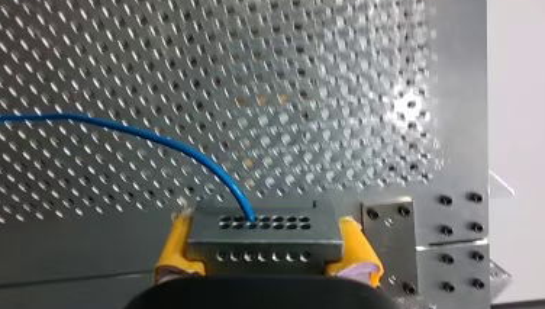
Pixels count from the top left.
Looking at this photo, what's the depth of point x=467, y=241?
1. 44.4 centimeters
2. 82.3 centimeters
1

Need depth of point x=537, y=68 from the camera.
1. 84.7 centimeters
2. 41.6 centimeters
2

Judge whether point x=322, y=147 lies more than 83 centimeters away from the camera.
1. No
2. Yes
1

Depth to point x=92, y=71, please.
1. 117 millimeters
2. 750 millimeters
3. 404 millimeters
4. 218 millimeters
3

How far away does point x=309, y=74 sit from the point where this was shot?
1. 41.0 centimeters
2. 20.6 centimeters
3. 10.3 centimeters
1

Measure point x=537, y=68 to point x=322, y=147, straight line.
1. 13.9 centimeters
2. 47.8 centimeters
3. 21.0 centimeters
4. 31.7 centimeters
3

